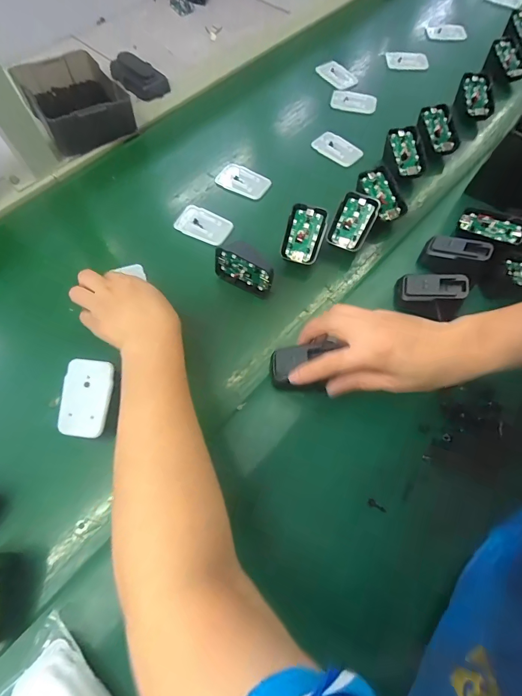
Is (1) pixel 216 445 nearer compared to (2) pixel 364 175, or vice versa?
(1) pixel 216 445

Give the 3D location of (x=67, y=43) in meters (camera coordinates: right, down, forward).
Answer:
(-0.340, -0.535, 0.599)

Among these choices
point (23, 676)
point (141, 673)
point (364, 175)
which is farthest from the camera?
point (364, 175)

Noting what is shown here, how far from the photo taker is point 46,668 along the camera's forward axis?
23.7 cm

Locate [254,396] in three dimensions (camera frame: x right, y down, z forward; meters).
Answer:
(-0.006, 0.049, 0.349)

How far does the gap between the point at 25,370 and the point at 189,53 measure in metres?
0.577

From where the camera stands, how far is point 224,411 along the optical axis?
33.9cm

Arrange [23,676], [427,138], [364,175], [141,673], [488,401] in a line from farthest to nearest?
[427,138]
[364,175]
[488,401]
[23,676]
[141,673]

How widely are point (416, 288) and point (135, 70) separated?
53.4cm

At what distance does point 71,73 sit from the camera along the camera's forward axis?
1.702ft

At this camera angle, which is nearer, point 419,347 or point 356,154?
point 419,347

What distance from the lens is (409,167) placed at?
0.452m

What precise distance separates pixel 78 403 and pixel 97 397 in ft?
0.057

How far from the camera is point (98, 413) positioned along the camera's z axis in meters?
0.311

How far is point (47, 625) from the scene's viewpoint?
0.840 ft

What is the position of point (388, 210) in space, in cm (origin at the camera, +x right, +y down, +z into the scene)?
(15.8, -17.0, 42.2)

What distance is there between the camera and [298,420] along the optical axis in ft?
1.110

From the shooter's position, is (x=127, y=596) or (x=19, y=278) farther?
(x=19, y=278)

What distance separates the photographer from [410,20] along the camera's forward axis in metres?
0.780

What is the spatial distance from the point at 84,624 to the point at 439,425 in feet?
1.133

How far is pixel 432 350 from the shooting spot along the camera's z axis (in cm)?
26.7

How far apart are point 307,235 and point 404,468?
10.53 inches

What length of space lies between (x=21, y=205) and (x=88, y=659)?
1.619 feet
